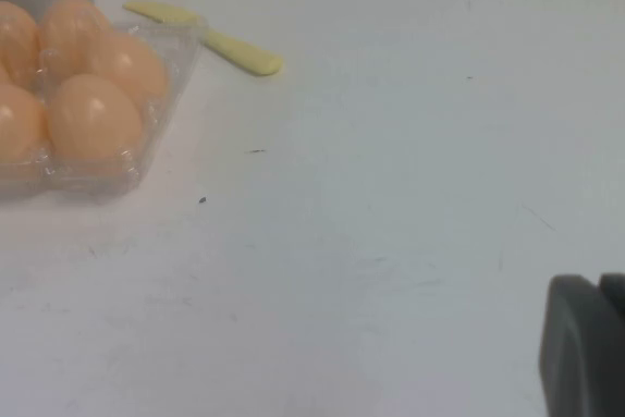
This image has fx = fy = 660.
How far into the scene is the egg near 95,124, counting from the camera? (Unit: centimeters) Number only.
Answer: 31.7
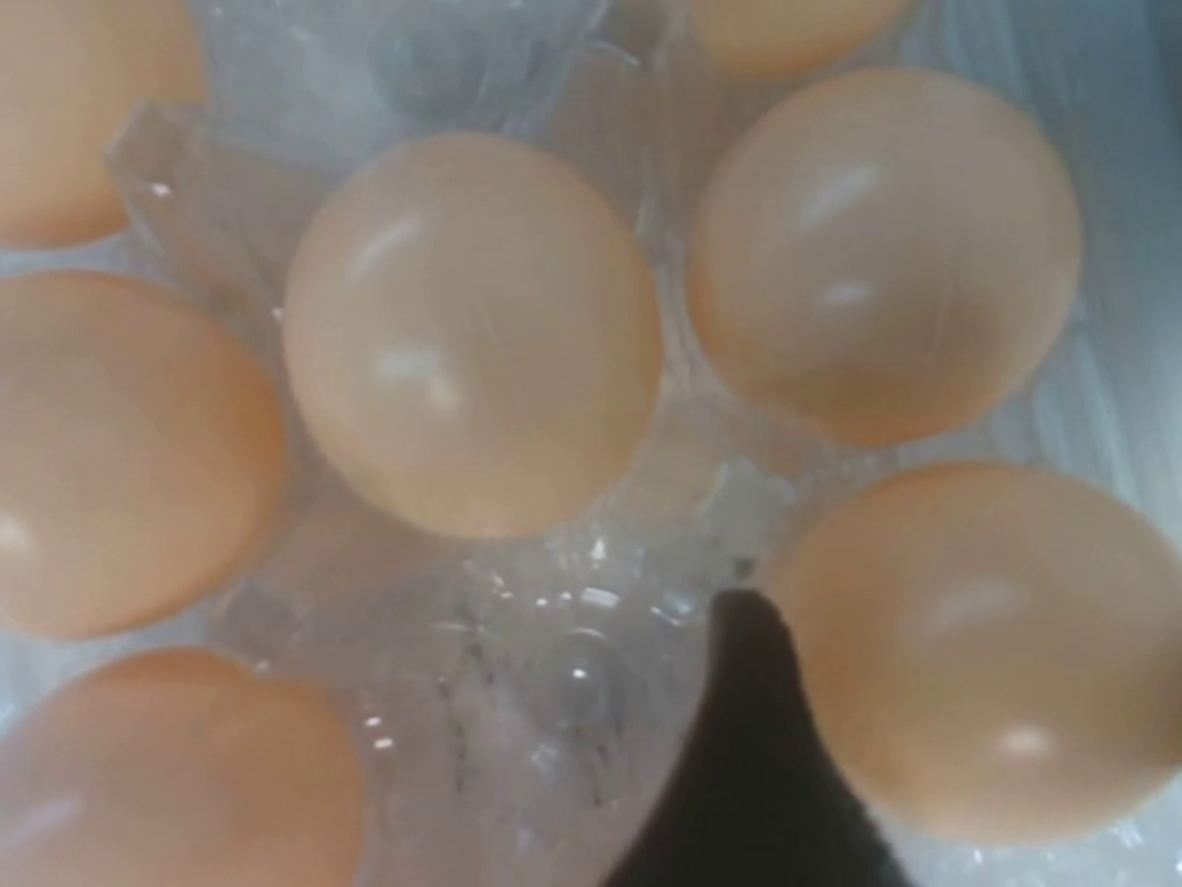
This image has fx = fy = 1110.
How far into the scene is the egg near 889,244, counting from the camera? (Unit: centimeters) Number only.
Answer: 11.6
